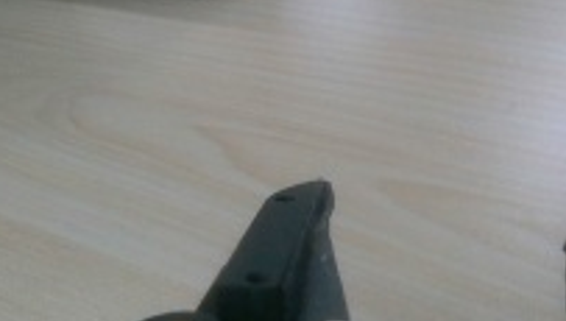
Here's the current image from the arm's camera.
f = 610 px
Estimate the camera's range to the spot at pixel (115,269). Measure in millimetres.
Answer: 202 millimetres.
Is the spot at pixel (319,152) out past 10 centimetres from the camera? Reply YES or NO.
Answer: YES.
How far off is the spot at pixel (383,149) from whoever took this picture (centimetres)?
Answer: 22.7 centimetres.
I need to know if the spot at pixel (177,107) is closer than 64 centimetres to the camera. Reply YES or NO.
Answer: YES.
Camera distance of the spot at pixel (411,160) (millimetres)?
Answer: 219 millimetres.
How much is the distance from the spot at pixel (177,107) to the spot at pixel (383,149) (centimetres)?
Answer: 9.7 centimetres.
